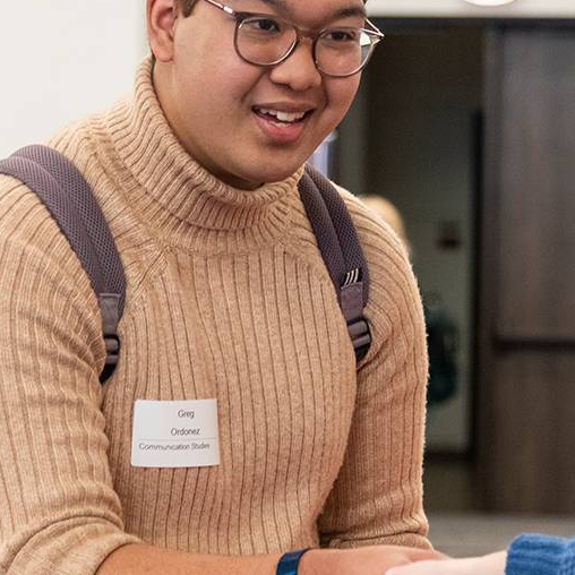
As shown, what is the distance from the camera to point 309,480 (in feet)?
5.63

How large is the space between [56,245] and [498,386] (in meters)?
8.21

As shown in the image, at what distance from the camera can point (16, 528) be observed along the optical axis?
1490 mm

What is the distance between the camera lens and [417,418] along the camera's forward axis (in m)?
1.86

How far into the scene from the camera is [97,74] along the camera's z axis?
8.87m

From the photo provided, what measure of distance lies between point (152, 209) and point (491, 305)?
810cm

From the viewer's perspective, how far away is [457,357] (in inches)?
559

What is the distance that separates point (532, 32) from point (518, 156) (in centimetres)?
72

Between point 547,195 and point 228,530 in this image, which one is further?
point 547,195

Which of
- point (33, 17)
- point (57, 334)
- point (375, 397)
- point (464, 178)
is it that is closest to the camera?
point (57, 334)

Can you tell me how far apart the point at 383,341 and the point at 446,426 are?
40.8ft

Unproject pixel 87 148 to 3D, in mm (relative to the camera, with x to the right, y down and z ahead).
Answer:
(-201, -139, 1699)

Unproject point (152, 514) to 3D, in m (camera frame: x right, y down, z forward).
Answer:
(-0.13, 0.22, 1.63)

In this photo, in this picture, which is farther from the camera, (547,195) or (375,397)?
(547,195)

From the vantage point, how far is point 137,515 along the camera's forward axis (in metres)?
1.63

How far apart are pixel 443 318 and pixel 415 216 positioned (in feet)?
11.8

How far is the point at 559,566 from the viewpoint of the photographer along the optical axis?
4.58 feet

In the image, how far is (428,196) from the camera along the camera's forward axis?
45.5 ft

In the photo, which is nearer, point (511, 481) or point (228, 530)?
point (228, 530)

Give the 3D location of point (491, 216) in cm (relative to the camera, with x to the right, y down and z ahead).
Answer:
(118, -41, 961)

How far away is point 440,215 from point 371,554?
40.5 feet

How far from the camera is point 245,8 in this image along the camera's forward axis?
5.39ft

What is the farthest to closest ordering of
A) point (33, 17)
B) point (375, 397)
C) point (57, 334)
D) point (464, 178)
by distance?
point (464, 178) → point (33, 17) → point (375, 397) → point (57, 334)
